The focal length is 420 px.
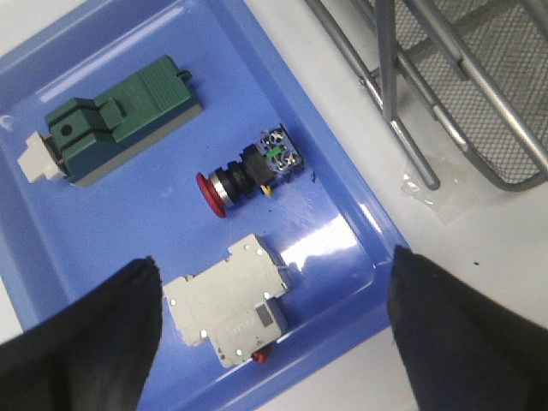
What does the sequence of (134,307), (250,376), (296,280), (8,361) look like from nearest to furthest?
(8,361)
(134,307)
(250,376)
(296,280)

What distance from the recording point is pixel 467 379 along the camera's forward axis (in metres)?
0.079

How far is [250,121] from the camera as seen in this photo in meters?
0.336

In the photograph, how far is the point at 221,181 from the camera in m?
0.296

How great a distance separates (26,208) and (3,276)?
60 millimetres

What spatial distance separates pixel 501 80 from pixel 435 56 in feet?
0.164

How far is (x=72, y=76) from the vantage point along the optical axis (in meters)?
0.368

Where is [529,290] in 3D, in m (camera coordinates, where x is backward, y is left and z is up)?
(-0.285, -0.172, -0.070)

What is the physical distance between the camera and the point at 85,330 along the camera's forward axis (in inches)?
2.99

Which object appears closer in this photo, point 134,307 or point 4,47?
point 134,307

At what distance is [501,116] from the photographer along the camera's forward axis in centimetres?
18.5

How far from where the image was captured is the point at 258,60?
0.322 meters

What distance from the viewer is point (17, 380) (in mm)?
61

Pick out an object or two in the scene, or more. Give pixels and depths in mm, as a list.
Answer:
- button [248,171]: 298 mm

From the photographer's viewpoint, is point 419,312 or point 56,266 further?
point 56,266

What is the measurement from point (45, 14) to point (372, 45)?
0.974 ft

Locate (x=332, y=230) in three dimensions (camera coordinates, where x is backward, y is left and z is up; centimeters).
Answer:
(-31.1, -4.3, -3.3)

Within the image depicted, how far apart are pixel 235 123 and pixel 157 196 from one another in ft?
0.281
